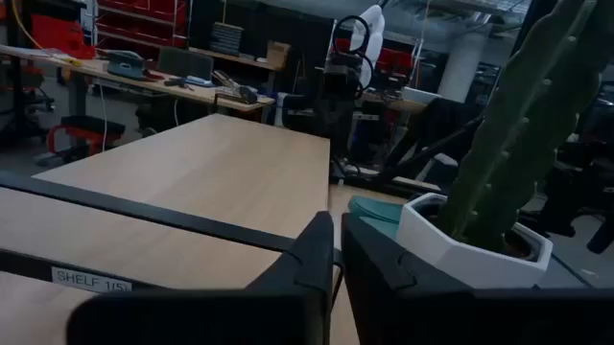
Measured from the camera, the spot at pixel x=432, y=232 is 29.3 centimeters away.
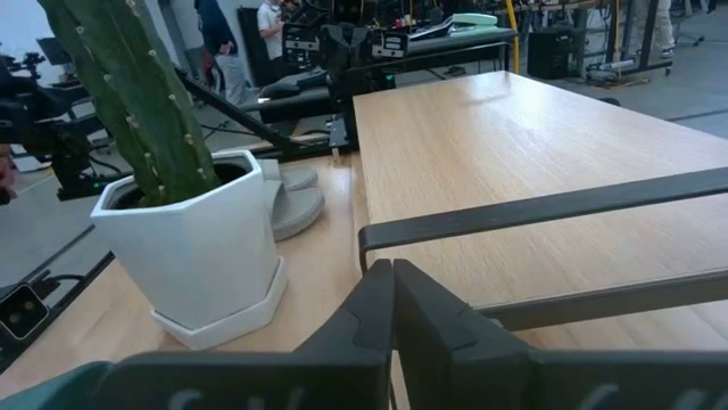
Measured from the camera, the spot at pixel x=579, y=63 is 338.1 centimeters away.
